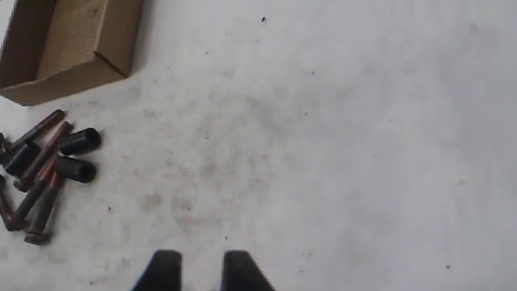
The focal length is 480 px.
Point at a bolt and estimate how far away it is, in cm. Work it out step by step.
Position in the image: (25, 183)
Edge pixels: (19, 189), (71, 125)
Size in the image = √((71 - 19)² + (189 - 125)²) = 82 px
True size ≈ 6.9 cm
Depth = focal length × true size / size in the image = 480 × 6.9 / 82 = 40.4 cm
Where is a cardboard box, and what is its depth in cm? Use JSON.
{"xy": [69, 43], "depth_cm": 47.0}
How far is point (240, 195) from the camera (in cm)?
29.9
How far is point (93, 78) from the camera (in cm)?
41.3
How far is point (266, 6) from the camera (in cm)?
34.5
